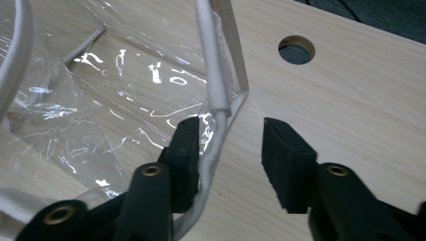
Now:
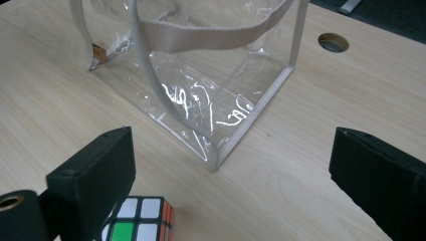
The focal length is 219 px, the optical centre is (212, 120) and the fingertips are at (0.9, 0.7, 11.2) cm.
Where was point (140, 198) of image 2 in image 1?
out of view
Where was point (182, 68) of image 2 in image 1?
[113, 107]
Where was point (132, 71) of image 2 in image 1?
[58, 129]
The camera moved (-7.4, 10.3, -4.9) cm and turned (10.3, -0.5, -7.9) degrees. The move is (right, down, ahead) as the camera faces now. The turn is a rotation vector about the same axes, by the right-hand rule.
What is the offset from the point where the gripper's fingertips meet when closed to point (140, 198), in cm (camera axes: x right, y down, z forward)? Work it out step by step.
Same point in image 1: out of view, so can't triangulate
Estimated depth: about 17.7 cm
Right of the camera = (x - centre x) * depth / focal length = (140 - 212) * 17.7 / 219 = -5.8 cm
Down from the camera = (y - centre y) * depth / focal length = (198 - 120) * 17.7 / 219 = 6.3 cm
Offset = (right, down, depth) - fingertips = (-5.8, 6.3, 17.7) - (0.9, 0.7, 11.2) = (-6.7, 5.6, 6.5) cm
If I closed now, would that point be between the fingertips? no
